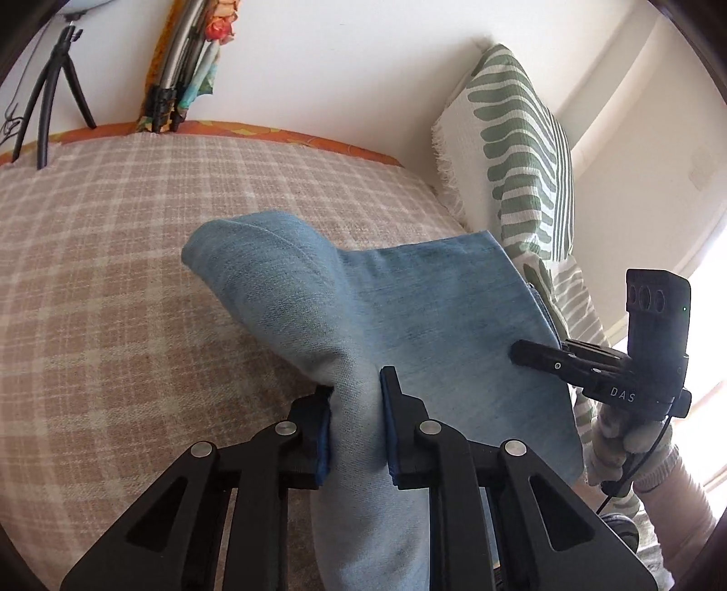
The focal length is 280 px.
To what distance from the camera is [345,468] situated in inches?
3.17

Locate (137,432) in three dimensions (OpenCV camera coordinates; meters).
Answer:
(-0.118, 0.070, 0.101)

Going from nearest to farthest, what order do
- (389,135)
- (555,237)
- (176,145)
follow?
(176,145)
(389,135)
(555,237)

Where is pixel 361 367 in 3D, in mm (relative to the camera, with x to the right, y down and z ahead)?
(1, 24, 98)

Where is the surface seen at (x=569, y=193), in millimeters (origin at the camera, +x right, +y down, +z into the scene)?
(692, -353, 675)

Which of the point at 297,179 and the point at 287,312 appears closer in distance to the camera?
the point at 287,312

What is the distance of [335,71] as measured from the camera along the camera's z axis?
37.5cm

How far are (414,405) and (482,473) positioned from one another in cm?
3.4

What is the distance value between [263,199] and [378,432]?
0.849 ft

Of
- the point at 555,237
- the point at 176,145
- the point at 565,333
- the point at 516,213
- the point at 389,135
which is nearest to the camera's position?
the point at 176,145

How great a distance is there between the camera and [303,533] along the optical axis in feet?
0.36

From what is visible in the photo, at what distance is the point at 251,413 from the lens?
0.14 meters

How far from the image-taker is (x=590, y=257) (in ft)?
2.94

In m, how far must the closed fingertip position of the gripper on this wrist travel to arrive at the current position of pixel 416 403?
0.04

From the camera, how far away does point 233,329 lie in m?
0.17

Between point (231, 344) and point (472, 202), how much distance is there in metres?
0.51

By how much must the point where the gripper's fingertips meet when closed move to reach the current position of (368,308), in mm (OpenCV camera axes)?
(6, -30, 51)

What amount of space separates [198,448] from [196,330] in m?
0.11

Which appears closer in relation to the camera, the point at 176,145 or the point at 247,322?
the point at 247,322

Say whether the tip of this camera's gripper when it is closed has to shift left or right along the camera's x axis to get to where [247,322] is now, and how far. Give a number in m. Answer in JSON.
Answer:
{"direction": "left", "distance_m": 0.045}

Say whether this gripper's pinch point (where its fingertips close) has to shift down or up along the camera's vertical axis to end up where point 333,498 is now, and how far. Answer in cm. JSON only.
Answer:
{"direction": "down", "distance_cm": 3.3}

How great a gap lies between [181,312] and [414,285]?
0.16 metres

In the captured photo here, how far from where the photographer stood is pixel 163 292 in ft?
0.52

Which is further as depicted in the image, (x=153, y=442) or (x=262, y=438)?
(x=153, y=442)

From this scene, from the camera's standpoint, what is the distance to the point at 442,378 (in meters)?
0.17

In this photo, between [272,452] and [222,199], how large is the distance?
25.1 cm

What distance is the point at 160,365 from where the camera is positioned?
0.13 meters
